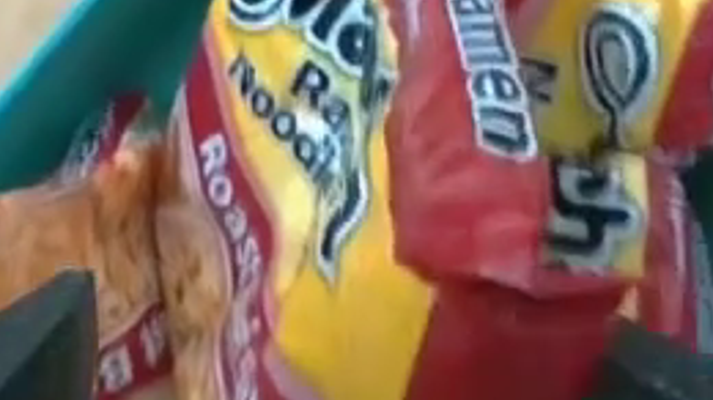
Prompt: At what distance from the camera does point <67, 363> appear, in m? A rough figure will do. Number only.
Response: 0.09

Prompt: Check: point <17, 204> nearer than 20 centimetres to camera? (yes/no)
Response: yes

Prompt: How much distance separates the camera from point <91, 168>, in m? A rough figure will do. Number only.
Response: 0.19

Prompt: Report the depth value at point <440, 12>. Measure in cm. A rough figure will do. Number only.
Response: 12

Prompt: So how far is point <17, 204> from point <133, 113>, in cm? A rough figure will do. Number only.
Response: 6

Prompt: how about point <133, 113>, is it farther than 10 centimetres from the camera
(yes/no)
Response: yes

